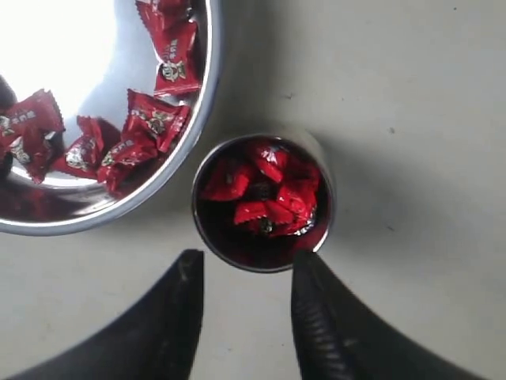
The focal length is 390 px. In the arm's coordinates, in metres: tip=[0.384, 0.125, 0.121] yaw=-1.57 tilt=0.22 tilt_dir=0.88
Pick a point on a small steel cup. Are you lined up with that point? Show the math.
Small steel cup: at (254, 253)
Going straight down, the gripper lands at: (274, 204)
Offset right in the image ≈ -0.008 m
Offset up in the image ≈ -0.023 m
Image right, in the arm's axes = (cos(yaw), sin(yaw)) = (cos(-1.57), sin(-1.57)) = (0.001, -1.000)
Image up, in the arm's axes = (-sin(yaw), cos(yaw)) = (1.000, 0.001)
Move = offset right × image right + offset up × image up = -0.008 × (0.001, -1.000) + (-0.023) × (1.000, 0.001) = (-0.023, 0.008) m
New position = tip + move = (0.384, 0.125) + (-0.023, 0.008) = (0.361, 0.133) m
Distance to move = √((-0.023)² + 0.008²) = 0.024 m
Lined up (within 0.02 m)? 0.024 ≥ 0.02, so no
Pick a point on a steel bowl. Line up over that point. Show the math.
Steel bowl: at (88, 51)
Going straight down, the gripper lands at: (274, 204)
Offset right in the image ≈ -0.128 m
Offset up in the image ≈ 0.076 m
Image right, in the arm's axes = (cos(yaw), sin(yaw)) = (cos(-1.57), sin(-1.57)) = (0.001, -1.000)
Image up, in the arm's axes = (-sin(yaw), cos(yaw)) = (1.000, 0.001)
Move = offset right × image right + offset up × image up = -0.128 × (0.001, -1.000) + 0.076 × (1.000, 0.001) = (0.076, 0.128) m
New position = tip + move = (0.384, 0.125) + (0.076, 0.128) = (0.460, 0.253) m
Distance to move = √(0.076² + 0.128²) = 0.149 m
Lined up already (within 0.02 m)? 0.149 ≥ 0.02, so no
